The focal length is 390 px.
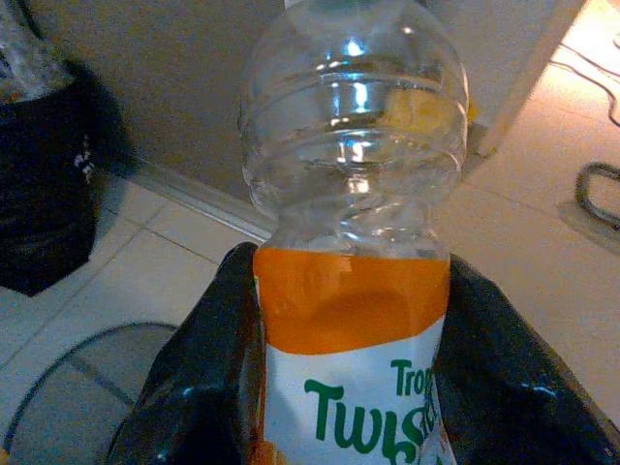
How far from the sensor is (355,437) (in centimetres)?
6.9

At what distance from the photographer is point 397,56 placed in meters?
0.078

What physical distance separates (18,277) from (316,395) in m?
0.945

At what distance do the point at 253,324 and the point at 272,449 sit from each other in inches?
0.88

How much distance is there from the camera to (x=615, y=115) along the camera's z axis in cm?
119.8

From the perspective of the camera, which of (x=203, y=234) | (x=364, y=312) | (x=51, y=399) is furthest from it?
(x=203, y=234)

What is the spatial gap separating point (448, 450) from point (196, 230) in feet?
2.893

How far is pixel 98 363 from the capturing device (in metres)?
0.495

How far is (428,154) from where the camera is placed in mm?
80

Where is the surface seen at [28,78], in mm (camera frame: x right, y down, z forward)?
(-485, -257, 671)

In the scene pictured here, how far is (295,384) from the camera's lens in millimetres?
70

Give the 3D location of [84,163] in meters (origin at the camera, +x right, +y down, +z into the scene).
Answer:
(-0.485, -0.140, 0.837)

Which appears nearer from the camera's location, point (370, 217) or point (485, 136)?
point (370, 217)

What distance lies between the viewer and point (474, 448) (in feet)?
0.218

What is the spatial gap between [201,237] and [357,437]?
34.00 inches

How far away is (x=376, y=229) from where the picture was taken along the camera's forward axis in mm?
72

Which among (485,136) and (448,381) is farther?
(485,136)
